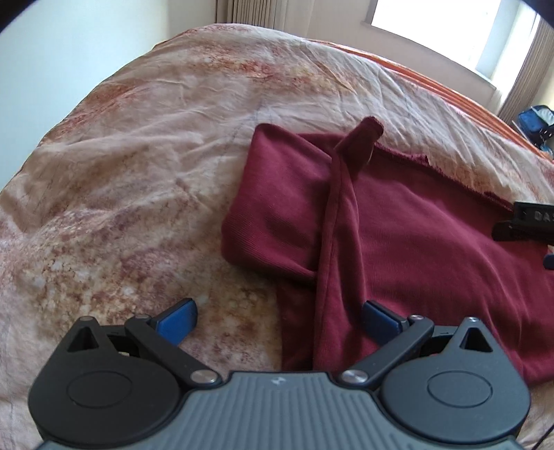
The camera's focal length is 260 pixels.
Q1. Taking 800 millimetres as the threshold, is point (302, 53) beyond it from the camera? Reply YES or NO.
A1. NO

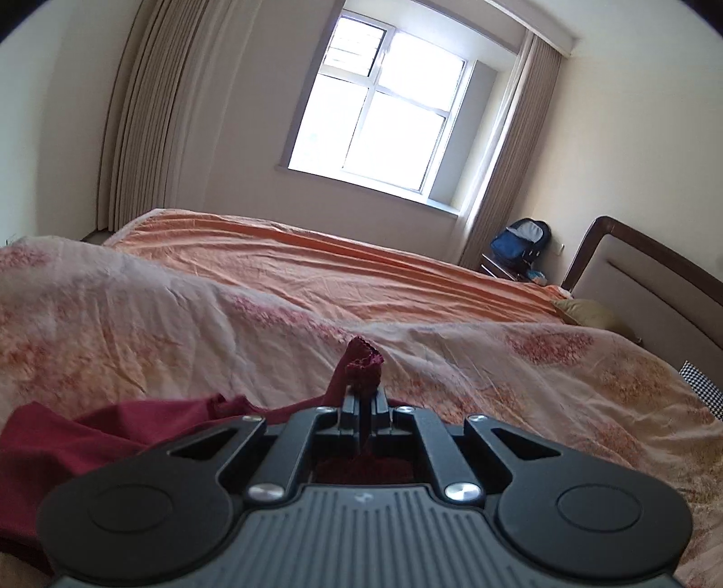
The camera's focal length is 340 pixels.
Q2. Taking 60 millimetres as the threshold, is point (316, 422) beyond it from the camera? Reply YES or NO.
A2. YES

